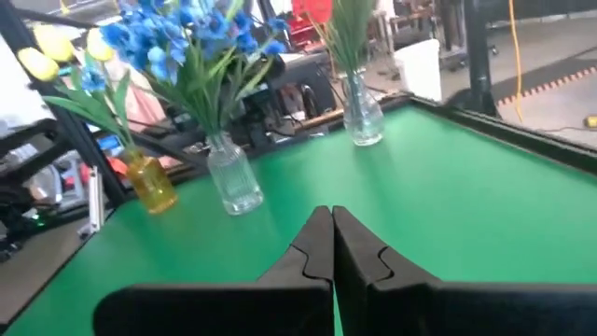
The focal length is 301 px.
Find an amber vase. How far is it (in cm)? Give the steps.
Position in the image: (154, 182)
Endpoints: (132, 150), (166, 209)
Size in pixels = sqrt((166 - 132)**2 + (209 - 150)**2) = 68 px
True size ~ 12.9 cm
Distance = focal length * true size / size in pixels = 301 * 12.9 / 68 = 57.1 cm
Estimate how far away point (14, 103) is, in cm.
318.5
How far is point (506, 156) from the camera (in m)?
0.405
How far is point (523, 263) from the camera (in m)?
0.252
